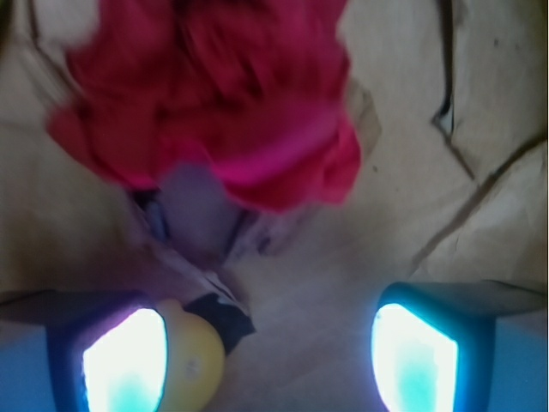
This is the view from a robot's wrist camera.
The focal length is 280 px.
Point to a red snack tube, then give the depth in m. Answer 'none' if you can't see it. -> none
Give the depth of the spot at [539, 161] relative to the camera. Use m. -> ~0.093 m
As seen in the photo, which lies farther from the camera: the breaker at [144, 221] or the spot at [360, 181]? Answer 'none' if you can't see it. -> none
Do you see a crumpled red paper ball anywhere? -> yep
